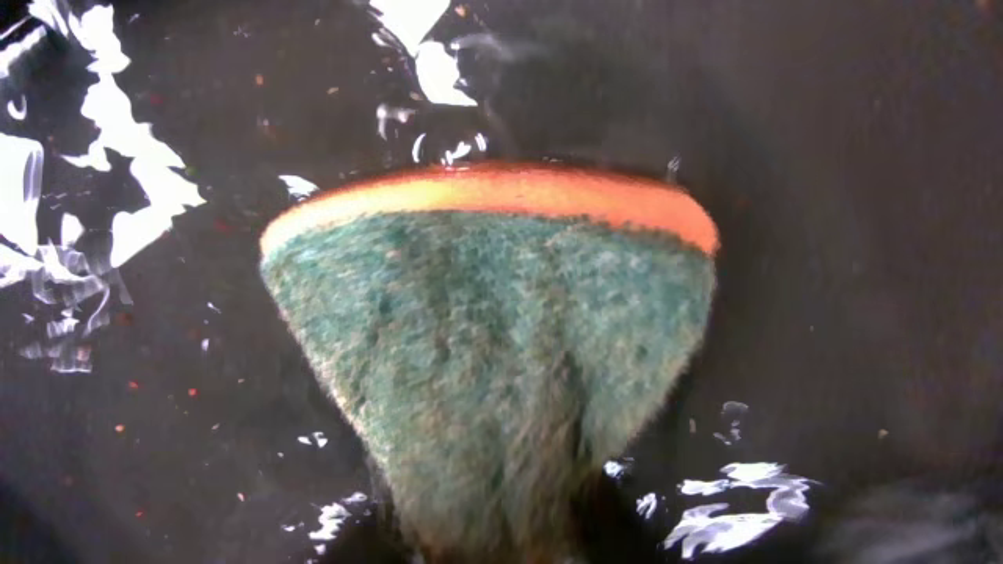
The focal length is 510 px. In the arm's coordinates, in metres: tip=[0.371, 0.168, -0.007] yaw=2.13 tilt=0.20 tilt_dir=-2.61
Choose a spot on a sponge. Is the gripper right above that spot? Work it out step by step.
Sponge: pixel (492, 289)
Going straight down, the gripper lands at: (497, 463)
Error right in the image ≈ 0.000 m
Error up in the image ≈ 0.038 m
Image right, in the arm's axes = (cos(yaw), sin(yaw)) = (cos(2.13), sin(2.13)) = (-0.531, 0.848)
Image up, in the arm's axes = (-sin(yaw), cos(yaw)) = (-0.848, -0.531)
Move = error right * image right + error up * image up = 0.000 * (-0.531, 0.848) + 0.038 * (-0.848, -0.531) = (-0.032, -0.020) m
New position = tip + move = (0.371, 0.168) + (-0.032, -0.020) = (0.339, 0.148) m
Length of the move = sqrt((-0.032)^2 + (-0.020)^2) = 0.038 m
Lined up (within 0.02 m)? 0.038 >= 0.02, so no
